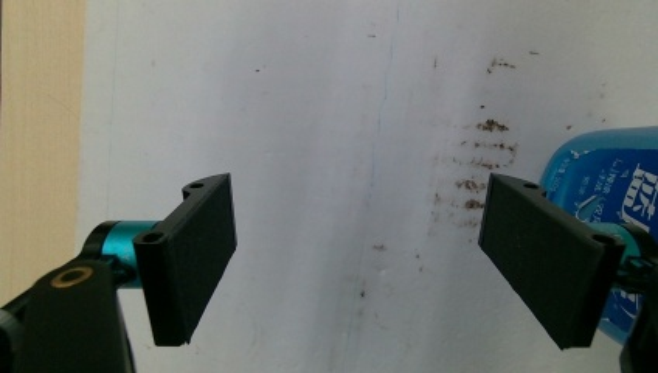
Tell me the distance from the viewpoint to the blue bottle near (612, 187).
The photo places the blue bottle near (612, 187) at a depth of 130 mm.
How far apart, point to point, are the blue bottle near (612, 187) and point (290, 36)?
The blue bottle near (612, 187) and point (290, 36) sit about 175 mm from each other.
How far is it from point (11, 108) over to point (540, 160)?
A string stretched from point (11, 108) to point (540, 160) would measure 380 mm.
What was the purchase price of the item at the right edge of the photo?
The photo cannot show that.
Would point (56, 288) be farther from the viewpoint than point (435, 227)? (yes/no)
no
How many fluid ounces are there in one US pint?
16 fluid ounces
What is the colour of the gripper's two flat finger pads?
The finger pads are black.
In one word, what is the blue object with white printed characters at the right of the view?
Bottle
